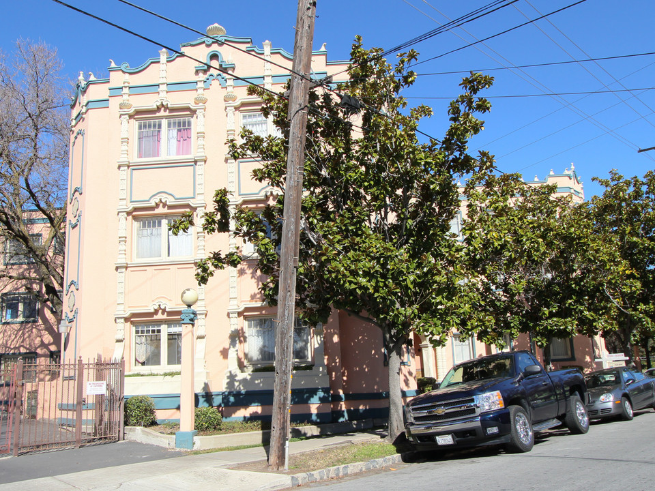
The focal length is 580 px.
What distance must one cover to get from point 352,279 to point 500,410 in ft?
10.9

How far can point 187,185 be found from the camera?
16.9 meters

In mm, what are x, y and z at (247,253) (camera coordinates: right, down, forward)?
(-2290, 224, 16663)

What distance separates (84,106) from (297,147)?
10.8m

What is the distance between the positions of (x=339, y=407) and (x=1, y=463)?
8253mm

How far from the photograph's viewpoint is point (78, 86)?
18.6 meters

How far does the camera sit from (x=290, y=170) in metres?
10.2

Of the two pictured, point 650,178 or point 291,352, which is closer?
point 291,352

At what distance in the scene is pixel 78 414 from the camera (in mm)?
12613

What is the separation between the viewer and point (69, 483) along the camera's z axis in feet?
29.7

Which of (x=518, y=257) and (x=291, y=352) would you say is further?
(x=518, y=257)

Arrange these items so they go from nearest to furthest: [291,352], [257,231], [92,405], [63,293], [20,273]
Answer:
[291,352] → [257,231] → [92,405] → [63,293] → [20,273]

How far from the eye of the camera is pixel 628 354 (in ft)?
71.8

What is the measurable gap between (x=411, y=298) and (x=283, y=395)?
3.36 metres

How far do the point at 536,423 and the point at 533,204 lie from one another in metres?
7.80

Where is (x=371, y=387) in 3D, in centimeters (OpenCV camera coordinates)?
(125, 402, 1659)

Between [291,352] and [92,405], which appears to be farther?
[92,405]

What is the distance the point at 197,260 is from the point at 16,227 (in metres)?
9.08

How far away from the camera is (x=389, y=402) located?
39.4ft

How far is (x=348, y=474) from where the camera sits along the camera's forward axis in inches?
383

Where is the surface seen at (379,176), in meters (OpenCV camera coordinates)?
(1.04, -1.38, 11.66)

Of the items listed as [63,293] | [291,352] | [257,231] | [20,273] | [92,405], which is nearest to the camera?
[291,352]

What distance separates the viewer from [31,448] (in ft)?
39.0
